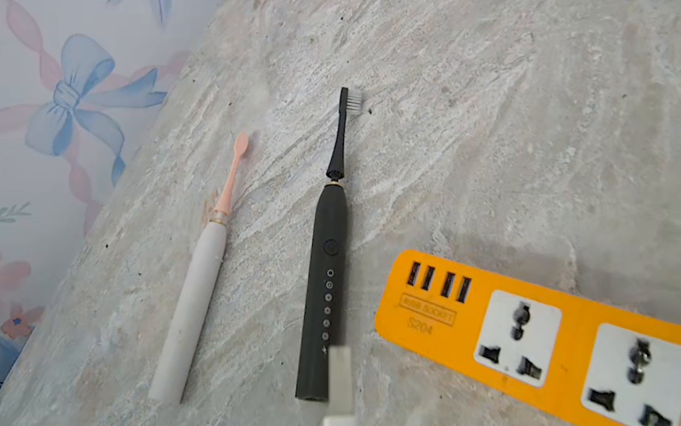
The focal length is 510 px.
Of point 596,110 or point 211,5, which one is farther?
point 211,5

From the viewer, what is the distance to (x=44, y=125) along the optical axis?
23.79 inches

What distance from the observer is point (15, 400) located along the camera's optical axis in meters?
0.56

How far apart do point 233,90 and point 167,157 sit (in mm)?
104

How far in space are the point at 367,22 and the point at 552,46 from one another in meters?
0.18

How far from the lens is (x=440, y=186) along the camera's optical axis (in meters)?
0.33

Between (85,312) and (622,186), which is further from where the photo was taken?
(85,312)

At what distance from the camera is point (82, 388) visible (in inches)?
19.19

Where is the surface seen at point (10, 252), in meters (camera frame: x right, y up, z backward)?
(-0.396, -0.041, -0.619)

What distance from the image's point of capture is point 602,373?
0.691 feet

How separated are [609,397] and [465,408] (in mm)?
80

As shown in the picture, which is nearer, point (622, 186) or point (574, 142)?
point (622, 186)

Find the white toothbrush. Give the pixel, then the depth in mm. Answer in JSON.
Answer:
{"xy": [198, 303], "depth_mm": 409}

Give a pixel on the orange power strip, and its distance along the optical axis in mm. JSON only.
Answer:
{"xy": [558, 356], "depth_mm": 223}

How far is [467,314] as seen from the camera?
25.5cm

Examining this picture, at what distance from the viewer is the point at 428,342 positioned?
263mm

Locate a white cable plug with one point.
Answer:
(338, 373)

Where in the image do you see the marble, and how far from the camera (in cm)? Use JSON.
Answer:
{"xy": [673, 37], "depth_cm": 27.1}

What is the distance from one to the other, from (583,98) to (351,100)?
0.598 ft

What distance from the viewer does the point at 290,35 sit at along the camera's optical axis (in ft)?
1.65

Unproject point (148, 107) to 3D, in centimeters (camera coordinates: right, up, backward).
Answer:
(-26.0, 13.5, -68.1)
